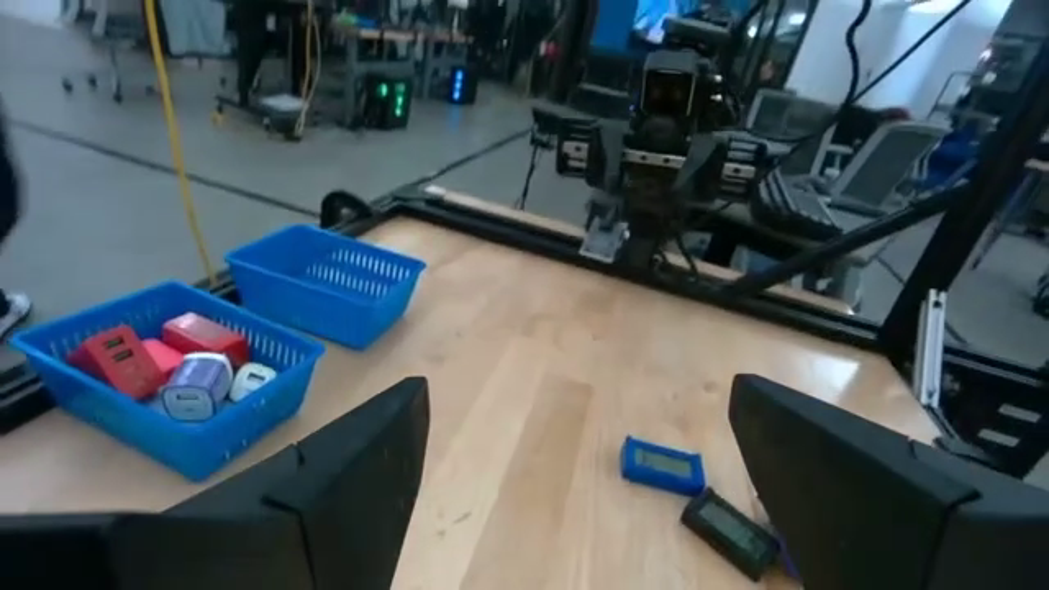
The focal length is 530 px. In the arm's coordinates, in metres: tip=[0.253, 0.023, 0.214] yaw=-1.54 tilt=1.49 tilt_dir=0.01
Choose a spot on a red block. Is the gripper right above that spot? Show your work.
Red block: pixel (110, 358)
Going straight down, the gripper lands: below the image
Offset right in the image: about -0.238 m
Offset up in the image: about 0.181 m
Image right, in the arm's axes = (cos(yaw), sin(yaw)) = (cos(-1.54), sin(-1.54)) = (0.031, -1.000)
Image up, in the arm's axes = (-sin(yaw), cos(yaw)) = (1.000, 0.031)
Move = offset right * image right + offset up * image up = -0.238 * (0.031, -1.000) + 0.181 * (1.000, 0.031) = (0.174, 0.244) m
New position = tip + move = (0.253, 0.023) + (0.174, 0.244) = (0.427, 0.267) m
Length of the move = sqrt(0.174^2 + 0.244^2) = 0.300 m
Lined up (within 0.02 m)? 0.300 >= 0.02, so no
